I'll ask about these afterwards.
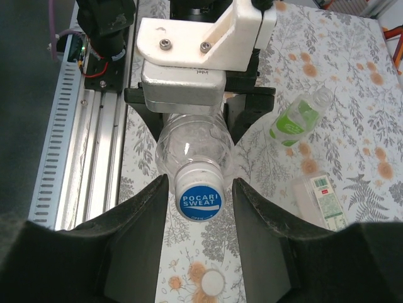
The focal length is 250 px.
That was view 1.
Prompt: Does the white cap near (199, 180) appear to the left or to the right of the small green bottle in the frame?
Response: left

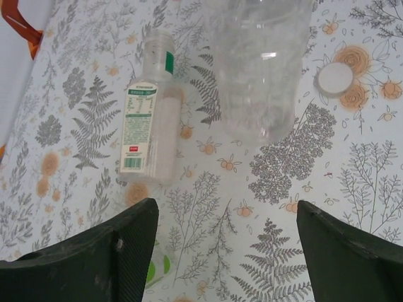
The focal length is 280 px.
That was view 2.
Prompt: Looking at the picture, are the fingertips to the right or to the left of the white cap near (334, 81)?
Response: left

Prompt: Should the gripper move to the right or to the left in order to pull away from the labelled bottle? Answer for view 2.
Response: right

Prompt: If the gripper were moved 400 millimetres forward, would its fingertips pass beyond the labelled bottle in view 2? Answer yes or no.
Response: yes

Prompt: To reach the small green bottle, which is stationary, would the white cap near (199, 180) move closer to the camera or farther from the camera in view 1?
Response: farther

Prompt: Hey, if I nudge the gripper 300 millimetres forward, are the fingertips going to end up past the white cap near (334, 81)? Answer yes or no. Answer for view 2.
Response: yes

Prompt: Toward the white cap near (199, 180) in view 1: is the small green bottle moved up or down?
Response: down

